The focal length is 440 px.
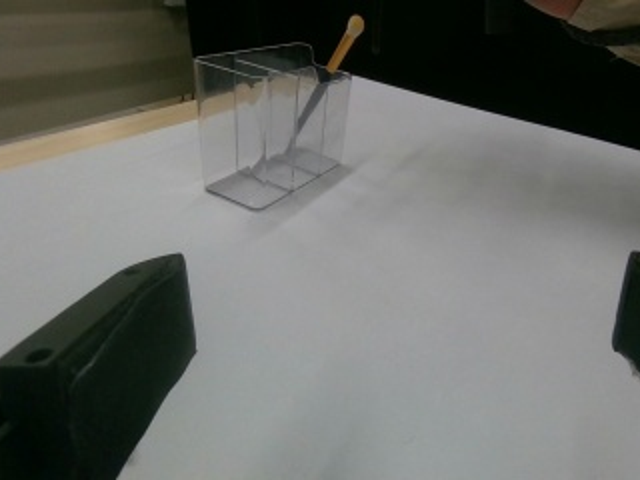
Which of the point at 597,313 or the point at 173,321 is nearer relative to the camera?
the point at 173,321

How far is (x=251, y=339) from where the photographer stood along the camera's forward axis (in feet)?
0.76

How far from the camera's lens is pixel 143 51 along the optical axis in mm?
1592

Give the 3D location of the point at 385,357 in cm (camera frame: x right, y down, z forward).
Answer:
(3.4, 6.1, 22.5)

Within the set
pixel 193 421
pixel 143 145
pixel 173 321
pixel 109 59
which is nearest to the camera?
pixel 173 321

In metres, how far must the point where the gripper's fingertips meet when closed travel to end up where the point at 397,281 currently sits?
0.17

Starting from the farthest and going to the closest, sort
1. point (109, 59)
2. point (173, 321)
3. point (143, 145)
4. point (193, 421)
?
point (109, 59)
point (143, 145)
point (193, 421)
point (173, 321)

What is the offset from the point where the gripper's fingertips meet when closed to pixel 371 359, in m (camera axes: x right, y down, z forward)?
(0.006, 0.054, 0.111)

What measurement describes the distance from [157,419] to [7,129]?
59.07 inches

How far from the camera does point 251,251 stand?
0.970ft

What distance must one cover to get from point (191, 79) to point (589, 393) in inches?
73.56

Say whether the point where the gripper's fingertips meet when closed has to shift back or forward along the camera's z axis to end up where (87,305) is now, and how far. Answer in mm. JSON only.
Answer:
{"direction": "back", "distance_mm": 40}

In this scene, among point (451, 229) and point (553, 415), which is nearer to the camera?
point (553, 415)

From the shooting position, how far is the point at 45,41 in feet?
4.40

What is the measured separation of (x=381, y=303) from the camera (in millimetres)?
260

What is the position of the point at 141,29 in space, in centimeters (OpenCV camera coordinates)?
(-61.3, -72.9, 155.4)

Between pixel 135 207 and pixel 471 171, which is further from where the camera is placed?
pixel 471 171

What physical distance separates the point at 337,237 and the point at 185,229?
0.11 m

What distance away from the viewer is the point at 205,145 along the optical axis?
33.4 centimetres

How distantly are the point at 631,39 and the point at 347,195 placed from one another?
257 mm

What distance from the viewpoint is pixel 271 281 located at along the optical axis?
271 mm

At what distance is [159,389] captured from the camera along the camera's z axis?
0.08 m

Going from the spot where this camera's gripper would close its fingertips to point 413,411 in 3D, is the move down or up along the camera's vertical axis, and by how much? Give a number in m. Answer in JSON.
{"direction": "down", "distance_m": 0.072}

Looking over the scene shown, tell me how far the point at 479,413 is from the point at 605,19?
322mm

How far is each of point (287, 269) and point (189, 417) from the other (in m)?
0.11

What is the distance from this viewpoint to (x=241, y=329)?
0.23 meters

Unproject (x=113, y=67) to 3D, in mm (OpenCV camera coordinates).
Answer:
(-695, -585, 1530)
